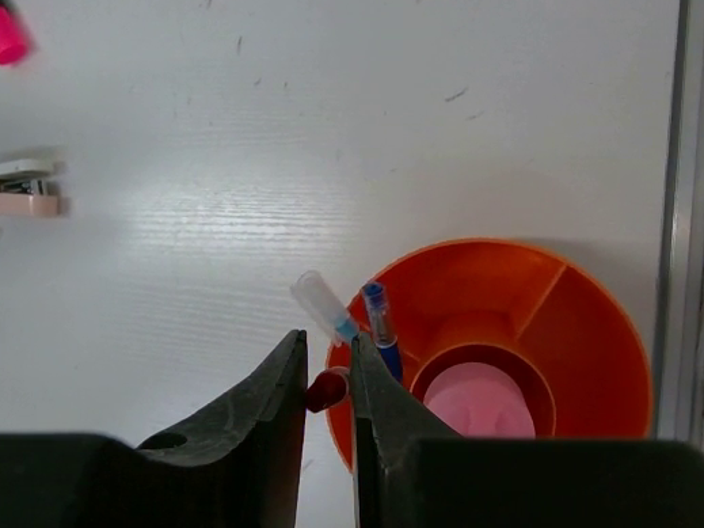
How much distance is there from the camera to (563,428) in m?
0.266

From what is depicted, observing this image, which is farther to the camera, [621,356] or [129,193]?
[129,193]

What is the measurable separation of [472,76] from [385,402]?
28.2cm

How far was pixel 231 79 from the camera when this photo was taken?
36.0 cm

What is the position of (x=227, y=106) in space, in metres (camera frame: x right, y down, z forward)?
(-0.085, -0.107, 0.362)

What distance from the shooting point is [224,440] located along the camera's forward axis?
0.243 feet

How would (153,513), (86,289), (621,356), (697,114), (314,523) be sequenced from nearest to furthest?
(153,513) < (621,356) < (697,114) < (314,523) < (86,289)

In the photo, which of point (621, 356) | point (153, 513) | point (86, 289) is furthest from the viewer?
point (86, 289)

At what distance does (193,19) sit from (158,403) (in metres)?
0.273

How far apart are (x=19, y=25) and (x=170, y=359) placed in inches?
10.64

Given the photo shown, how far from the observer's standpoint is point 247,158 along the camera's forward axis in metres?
0.361

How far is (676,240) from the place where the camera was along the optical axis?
314 mm

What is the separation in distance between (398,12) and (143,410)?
1.077ft

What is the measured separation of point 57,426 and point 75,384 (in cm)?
3.9

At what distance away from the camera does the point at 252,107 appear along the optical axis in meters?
0.358

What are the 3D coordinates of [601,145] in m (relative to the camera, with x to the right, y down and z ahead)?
(0.148, -0.070, 0.315)

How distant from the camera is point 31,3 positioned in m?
0.388

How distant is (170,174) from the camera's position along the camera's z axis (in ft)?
1.226

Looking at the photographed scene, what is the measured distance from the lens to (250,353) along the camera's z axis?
1.214ft

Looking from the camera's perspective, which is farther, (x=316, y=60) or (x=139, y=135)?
(x=139, y=135)

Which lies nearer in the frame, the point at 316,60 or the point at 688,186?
the point at 688,186

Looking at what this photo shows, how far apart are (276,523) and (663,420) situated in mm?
319

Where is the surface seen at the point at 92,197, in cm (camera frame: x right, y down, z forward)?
(-19.0, -4.9, 38.8)
